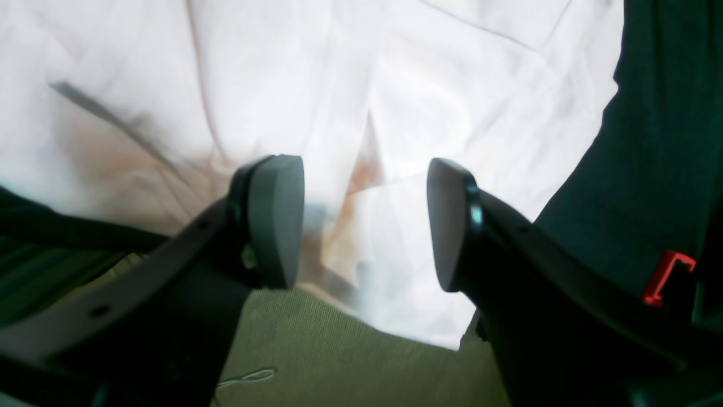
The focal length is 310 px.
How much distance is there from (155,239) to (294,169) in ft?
0.33

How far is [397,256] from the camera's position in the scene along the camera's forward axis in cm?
17.8

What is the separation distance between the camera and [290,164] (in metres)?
0.10

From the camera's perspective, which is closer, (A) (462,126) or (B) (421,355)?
(A) (462,126)

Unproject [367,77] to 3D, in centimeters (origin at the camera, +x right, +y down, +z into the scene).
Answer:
(0.3, -6.1, 15.0)

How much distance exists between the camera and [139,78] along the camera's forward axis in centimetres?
13.5

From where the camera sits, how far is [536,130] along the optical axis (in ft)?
0.58

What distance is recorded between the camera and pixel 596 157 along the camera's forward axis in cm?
19.7

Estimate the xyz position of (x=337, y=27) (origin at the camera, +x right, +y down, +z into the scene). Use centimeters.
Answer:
(-1.2, -8.2, 14.5)

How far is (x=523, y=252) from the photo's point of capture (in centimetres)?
7.0

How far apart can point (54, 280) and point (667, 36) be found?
372mm

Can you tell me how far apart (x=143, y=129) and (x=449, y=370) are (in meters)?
1.32

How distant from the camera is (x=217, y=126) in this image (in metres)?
0.14

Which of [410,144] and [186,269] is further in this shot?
[410,144]

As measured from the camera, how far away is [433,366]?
116.6cm

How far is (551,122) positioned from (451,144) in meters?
0.06

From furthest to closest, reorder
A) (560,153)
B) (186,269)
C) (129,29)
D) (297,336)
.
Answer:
(297,336) > (560,153) > (129,29) > (186,269)

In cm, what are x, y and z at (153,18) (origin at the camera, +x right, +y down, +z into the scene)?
(-9.0, -8.0, 13.2)

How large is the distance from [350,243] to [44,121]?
14.9 cm

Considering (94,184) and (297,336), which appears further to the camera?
(297,336)

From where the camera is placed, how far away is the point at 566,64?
0.555 ft

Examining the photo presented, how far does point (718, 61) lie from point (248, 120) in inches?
11.51

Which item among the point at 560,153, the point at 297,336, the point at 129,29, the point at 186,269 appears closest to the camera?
the point at 186,269
